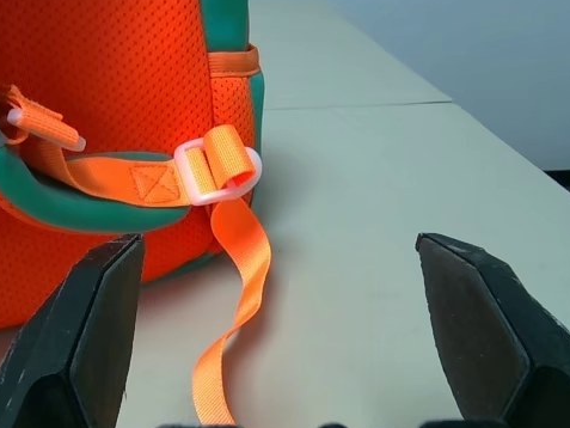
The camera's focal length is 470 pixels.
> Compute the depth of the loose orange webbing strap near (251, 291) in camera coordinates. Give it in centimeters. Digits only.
24.0
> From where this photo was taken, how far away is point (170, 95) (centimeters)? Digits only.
20.4
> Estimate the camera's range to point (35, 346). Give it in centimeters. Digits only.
7.5
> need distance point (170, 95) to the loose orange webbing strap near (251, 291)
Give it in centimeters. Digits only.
10.4
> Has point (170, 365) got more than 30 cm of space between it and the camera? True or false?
false
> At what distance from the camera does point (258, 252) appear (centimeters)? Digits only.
24.4
